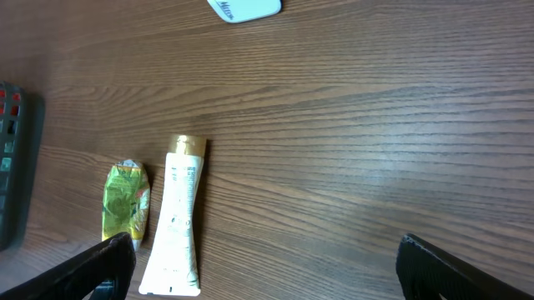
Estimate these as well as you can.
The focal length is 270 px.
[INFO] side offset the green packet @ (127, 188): left: 194 millimetres
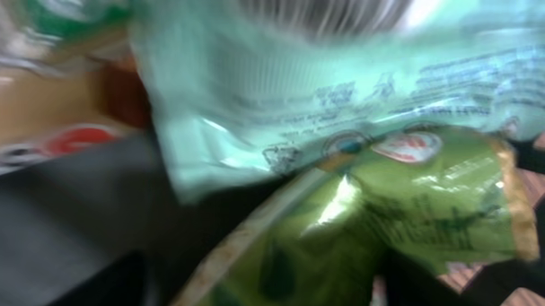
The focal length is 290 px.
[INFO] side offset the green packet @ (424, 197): right: 42 millimetres
